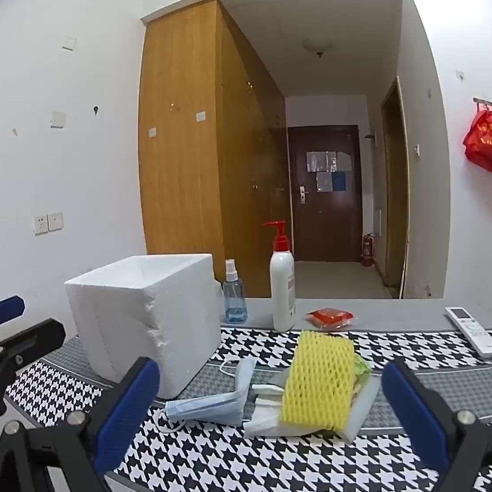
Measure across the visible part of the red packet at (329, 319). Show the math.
True span ≈ 9.5 cm
Edge pixels: (305, 319), (353, 319)
Span in pixels = 353 - 305 = 48 px
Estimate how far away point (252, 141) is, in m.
1.982
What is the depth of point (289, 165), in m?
3.644
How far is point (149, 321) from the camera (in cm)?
28.1
